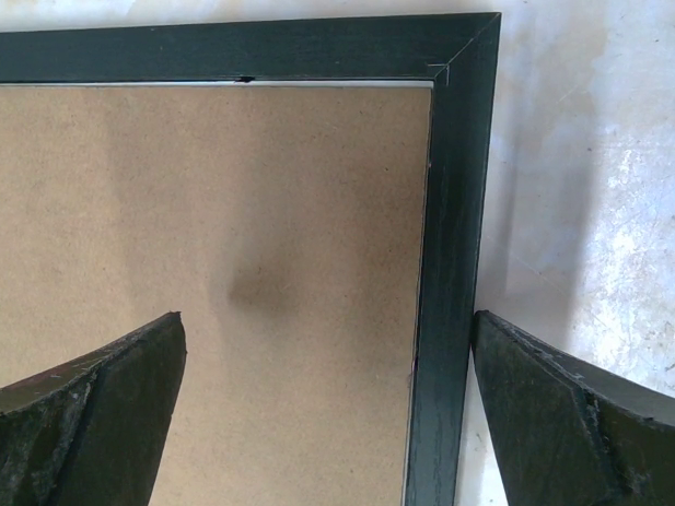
Operator: Is the spot at x=463, y=144 less than 10 inches out from the lens? Answer yes or no.
Robot: yes
Operator: Estimate the distance that separates the spot at x=411, y=317 and the spot at x=51, y=407. [inches] Number only.
Robot: 4.1
Operator: Please verify whether the lens is less than 3 inches from the spot at x=152, y=102. Answer yes or no.
Robot: no
Operator: Which would the camera see as farther away: the spot at x=120, y=250 or the spot at x=51, y=407?
Robot: spot at x=120, y=250
Operator: What's the depth of the spot at x=111, y=99 in this frame, in inches? Number only.
Robot: 6.5
Operator: Not the pixel distance, the real one: how far is the spot at x=463, y=144 from the spot at x=194, y=218, in inches? Number only.
Robot: 3.7
